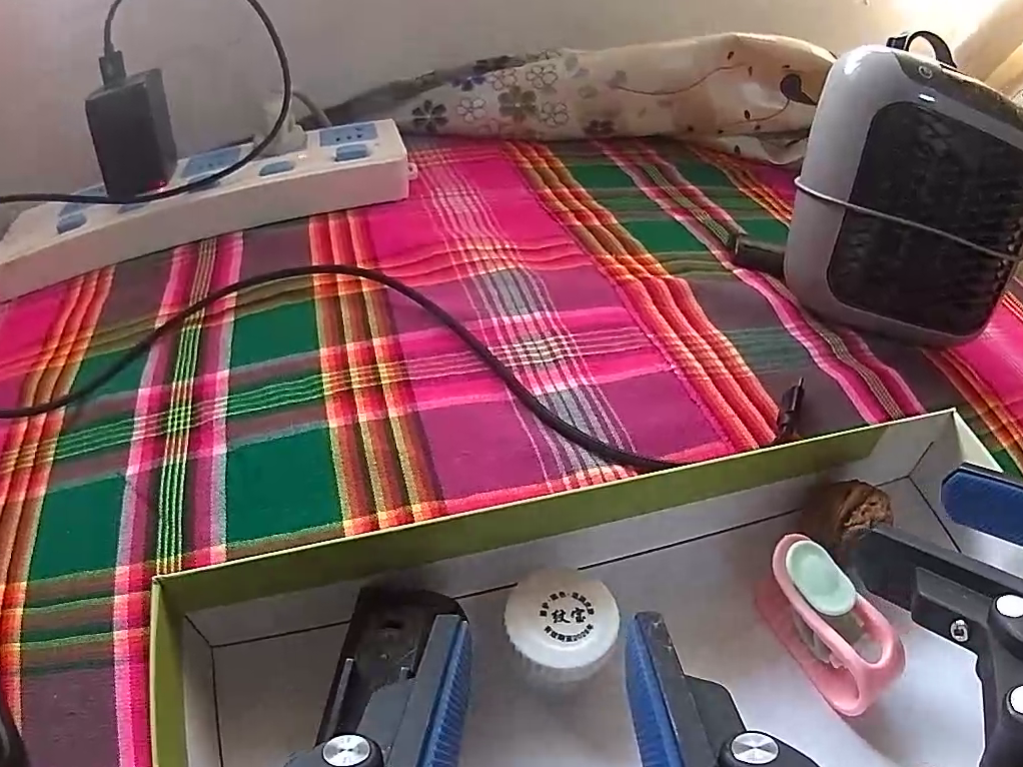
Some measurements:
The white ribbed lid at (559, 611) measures 26 mm across.
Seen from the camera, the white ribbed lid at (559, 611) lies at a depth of 140 mm.
